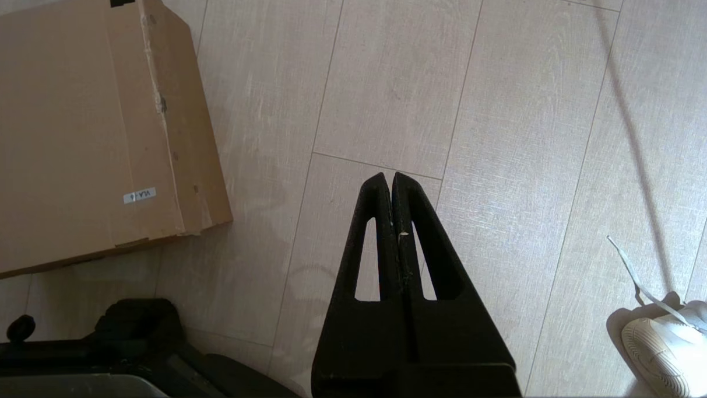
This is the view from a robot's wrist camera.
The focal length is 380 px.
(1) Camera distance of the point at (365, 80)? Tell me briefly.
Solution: From the lens, the point at (365, 80) is about 597 millimeters away.
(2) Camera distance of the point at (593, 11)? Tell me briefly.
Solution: From the lens, the point at (593, 11) is about 572 millimeters away.
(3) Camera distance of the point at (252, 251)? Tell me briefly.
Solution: From the lens, the point at (252, 251) is about 619 millimeters away.
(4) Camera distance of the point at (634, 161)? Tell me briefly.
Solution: From the lens, the point at (634, 161) is about 571 millimeters away.
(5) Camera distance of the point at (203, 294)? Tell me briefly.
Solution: From the lens, the point at (203, 294) is about 620 millimeters away.
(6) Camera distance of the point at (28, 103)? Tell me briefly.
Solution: From the lens, the point at (28, 103) is about 492 millimeters away.
